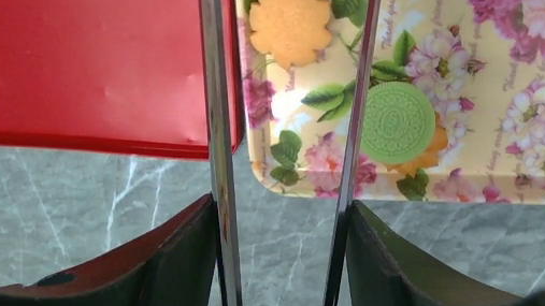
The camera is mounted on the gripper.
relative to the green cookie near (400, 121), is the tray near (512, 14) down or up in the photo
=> Up
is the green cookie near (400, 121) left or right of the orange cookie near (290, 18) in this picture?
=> Right
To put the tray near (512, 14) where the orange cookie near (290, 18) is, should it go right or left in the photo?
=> Left
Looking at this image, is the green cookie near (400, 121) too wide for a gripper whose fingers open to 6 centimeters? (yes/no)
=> No
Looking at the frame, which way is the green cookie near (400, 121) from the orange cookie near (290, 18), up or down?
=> Down
